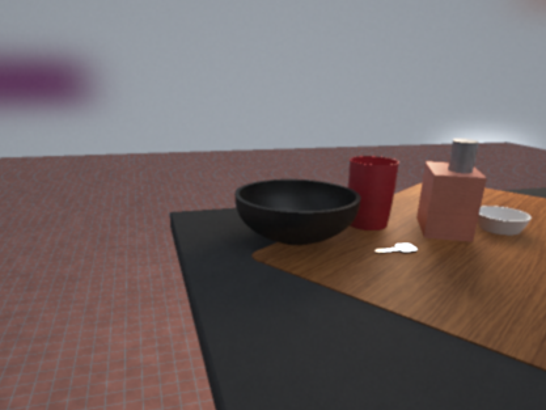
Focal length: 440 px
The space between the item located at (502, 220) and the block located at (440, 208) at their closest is 1.3 cm.
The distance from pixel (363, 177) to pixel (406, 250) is 10.5 cm.
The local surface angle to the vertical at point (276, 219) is 7 deg.
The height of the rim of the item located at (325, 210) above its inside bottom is 5.1 cm.
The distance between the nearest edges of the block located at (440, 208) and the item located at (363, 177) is 3.7 cm.
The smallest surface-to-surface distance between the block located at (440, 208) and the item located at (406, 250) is 4.2 cm.
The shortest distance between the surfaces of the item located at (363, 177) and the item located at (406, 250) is 5.5 cm.
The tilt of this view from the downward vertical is 73 deg.
